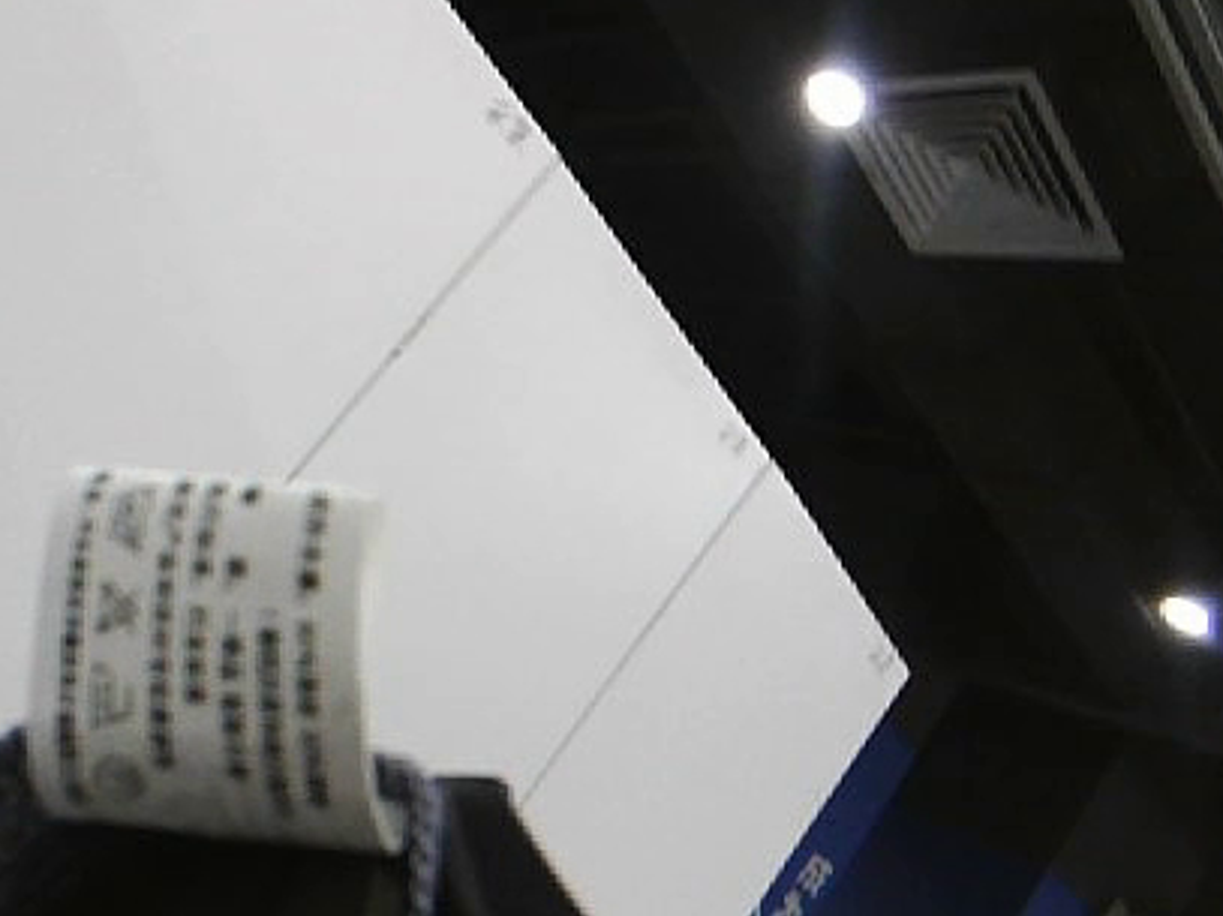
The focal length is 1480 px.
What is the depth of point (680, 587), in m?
1.33
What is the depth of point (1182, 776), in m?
4.26
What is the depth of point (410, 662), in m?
1.16
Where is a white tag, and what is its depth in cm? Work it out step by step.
Location: (199, 644)
Endpoints: (210, 834), (240, 478)
Size in pixels = sqrt((240 - 210)**2 + (834 - 478)**2) = 357 px
Real size ~ 2.5 cm
Depth = focal length * real size / size in pixels = 1480 * 2.5 / 357 = 10.4 cm
